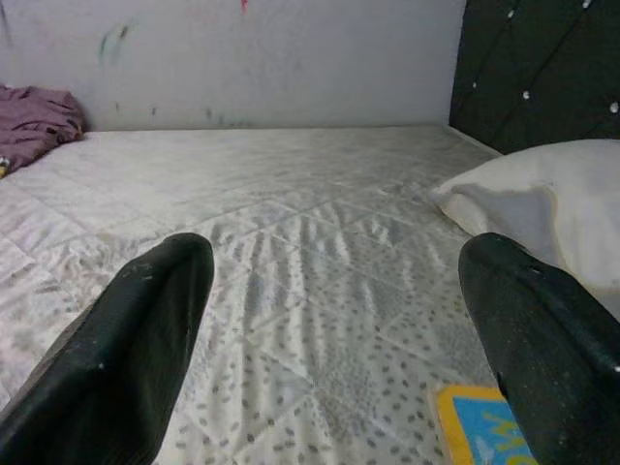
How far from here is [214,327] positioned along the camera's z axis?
1.449 ft

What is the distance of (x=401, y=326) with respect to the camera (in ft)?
1.459

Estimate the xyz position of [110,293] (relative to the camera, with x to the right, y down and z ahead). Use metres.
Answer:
(-0.035, 0.011, 0.068)

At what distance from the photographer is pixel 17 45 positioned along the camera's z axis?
1.234 m

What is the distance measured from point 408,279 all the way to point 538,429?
1.540ft

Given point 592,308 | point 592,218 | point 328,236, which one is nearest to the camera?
point 592,308

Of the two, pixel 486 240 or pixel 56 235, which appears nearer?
pixel 486 240

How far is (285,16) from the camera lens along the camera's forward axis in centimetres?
123.9

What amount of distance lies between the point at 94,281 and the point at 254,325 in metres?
0.241

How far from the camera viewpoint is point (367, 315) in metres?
0.462

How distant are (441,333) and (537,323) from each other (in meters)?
0.392

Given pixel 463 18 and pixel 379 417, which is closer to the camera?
pixel 379 417

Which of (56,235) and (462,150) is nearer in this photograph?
(56,235)

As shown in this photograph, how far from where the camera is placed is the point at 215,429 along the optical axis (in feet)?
1.078

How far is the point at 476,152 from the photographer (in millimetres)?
1084

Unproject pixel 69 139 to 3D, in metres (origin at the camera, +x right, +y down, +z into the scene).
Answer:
(-0.731, -0.276, 1.184)

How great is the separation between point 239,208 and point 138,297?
685 millimetres

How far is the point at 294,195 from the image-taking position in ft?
2.635

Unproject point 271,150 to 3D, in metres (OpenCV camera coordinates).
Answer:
(-0.114, -0.229, 1.116)

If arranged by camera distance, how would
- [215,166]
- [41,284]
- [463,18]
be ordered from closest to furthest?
[41,284], [215,166], [463,18]

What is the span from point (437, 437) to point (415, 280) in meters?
0.234

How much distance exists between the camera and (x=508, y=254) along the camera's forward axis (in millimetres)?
86

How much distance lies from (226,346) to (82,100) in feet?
4.106
